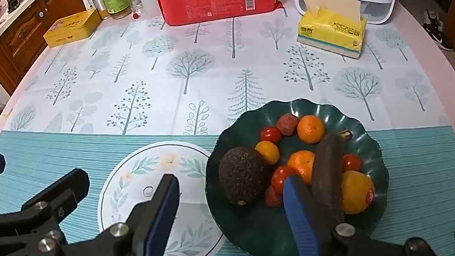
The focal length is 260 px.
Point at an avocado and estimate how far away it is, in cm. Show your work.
Position in the image: (244, 175)
Opposite edges: (224, 154), (260, 196)
Size in the image = sqrt((260 - 224)^2 + (196 - 154)^2) = 55 px
True size: about 6.5 cm
Depth = focal length * true size / size in the image = 260 * 6.5 / 55 = 30.7 cm
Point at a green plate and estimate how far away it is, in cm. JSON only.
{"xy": [377, 160], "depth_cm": 30.1}
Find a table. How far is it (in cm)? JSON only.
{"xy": [436, 59], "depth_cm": 44.0}
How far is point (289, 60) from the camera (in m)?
0.476
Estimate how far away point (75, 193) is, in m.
0.121
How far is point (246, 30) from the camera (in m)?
0.556
